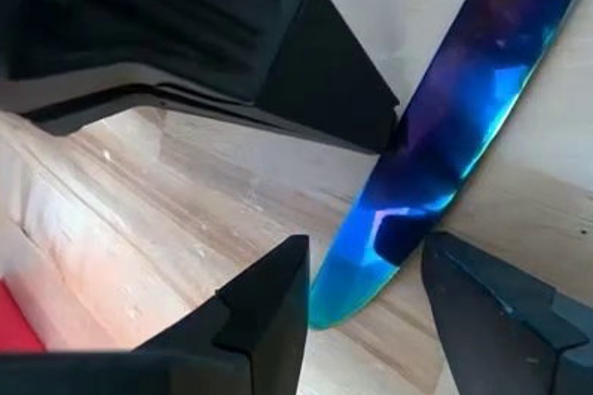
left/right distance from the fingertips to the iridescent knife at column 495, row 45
It comes to 2.0 cm to the right.
